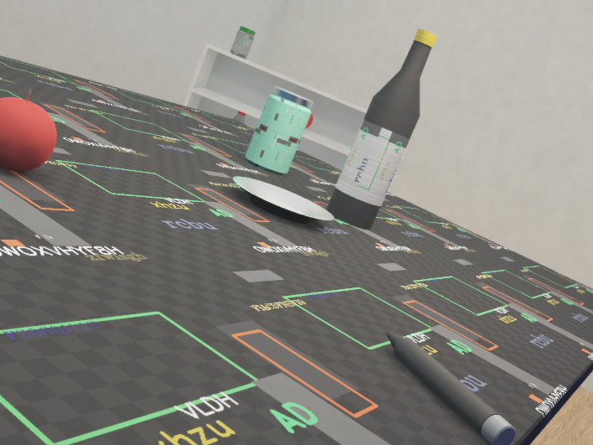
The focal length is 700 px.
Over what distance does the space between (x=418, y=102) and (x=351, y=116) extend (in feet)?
5.236

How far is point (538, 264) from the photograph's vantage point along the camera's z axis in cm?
150.1

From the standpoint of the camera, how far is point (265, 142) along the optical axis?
121.8 centimetres

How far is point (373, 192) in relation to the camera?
40.55 inches

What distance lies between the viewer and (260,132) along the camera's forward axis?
1.224 m

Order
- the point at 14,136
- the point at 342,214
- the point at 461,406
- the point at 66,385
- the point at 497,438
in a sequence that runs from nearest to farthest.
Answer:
1. the point at 66,385
2. the point at 497,438
3. the point at 461,406
4. the point at 14,136
5. the point at 342,214

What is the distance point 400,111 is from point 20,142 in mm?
574

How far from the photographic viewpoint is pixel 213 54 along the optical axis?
2.490 meters

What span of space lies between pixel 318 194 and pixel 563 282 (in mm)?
543

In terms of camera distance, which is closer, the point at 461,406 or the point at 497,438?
the point at 497,438

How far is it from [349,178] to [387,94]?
0.135m

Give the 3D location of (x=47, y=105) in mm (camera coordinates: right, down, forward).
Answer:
(-354, -167, 999)

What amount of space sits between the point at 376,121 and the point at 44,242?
0.627 metres

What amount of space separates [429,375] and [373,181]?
1.819ft

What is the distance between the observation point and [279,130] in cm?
121.1

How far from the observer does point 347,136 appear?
2617mm

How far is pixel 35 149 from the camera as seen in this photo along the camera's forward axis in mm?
595

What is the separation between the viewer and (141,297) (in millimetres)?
454

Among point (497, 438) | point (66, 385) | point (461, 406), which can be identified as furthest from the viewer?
point (461, 406)

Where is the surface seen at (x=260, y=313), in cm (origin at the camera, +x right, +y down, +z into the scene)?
(-2.7, 6.7, 51.3)

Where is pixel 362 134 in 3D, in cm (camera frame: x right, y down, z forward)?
(9.7, -13.0, 103.0)

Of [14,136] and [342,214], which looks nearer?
[14,136]
